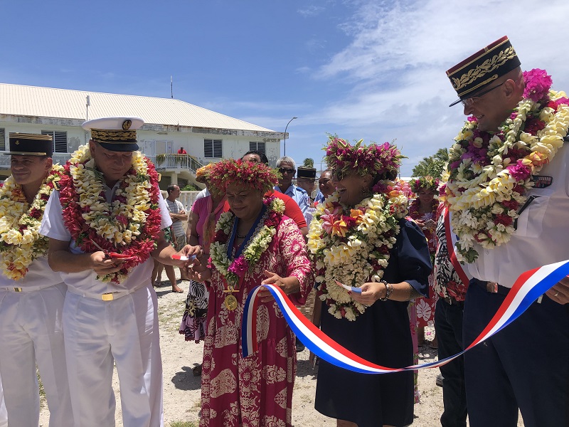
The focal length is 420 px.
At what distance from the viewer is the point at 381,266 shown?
3111 millimetres

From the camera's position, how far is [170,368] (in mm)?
5902

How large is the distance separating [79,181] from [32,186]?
0.96 metres

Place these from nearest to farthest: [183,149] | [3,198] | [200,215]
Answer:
[3,198] < [200,215] < [183,149]

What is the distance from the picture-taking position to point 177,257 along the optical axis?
11.9 ft

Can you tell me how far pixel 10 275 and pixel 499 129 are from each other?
161 inches

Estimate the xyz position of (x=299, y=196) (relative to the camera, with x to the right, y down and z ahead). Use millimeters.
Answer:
(274, -312, 7594)

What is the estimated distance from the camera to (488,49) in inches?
102

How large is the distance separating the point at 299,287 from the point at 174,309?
6151 mm

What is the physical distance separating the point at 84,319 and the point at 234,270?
1.28m

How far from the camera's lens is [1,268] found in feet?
13.0

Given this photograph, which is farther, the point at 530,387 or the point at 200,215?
the point at 200,215

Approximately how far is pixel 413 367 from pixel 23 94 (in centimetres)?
3947

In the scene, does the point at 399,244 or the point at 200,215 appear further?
the point at 200,215

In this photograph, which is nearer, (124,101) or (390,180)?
(390,180)

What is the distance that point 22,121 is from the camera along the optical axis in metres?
28.6

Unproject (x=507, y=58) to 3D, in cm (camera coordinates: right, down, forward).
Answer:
(134, -94, 255)

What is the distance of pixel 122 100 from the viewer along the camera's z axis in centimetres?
3738

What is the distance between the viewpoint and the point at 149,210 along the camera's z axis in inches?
146

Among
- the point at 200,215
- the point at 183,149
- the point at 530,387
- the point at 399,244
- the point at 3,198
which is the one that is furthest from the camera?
the point at 183,149

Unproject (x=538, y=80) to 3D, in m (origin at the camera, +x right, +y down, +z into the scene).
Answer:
(1.53, -0.80, 2.54)

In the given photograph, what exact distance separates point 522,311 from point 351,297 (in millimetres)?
1244

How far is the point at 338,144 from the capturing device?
3.32 metres
